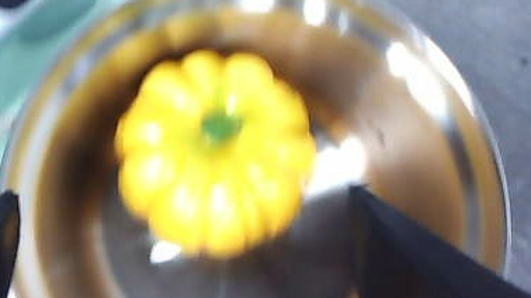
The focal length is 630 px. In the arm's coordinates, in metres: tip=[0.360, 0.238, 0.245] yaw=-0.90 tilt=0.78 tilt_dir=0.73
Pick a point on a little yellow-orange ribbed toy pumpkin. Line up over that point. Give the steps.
Little yellow-orange ribbed toy pumpkin: at (212, 152)
Spot straight below the gripper: (198, 274)
Error right in the image ≈ 0.006 m
Error up in the image ≈ 0.040 m
Image right, in the arm's axes = (cos(yaw), sin(yaw)) = (cos(-0.90), sin(-0.90)) = (0.622, -0.783)
Image up, in the arm's axes = (-sin(yaw), cos(yaw)) = (0.783, 0.622)
Move = error right * image right + error up * image up = 0.006 * (0.622, -0.783) + 0.040 * (0.783, 0.622) = (0.035, 0.020) m
Target = tip + move = (0.360, 0.238) + (0.035, 0.020) = (0.395, 0.258) m
Length of the move = sqrt(0.035^2 + 0.020^2) = 0.040 m
Already lined up (within 0.02 m)? 0.040 >= 0.02, so no
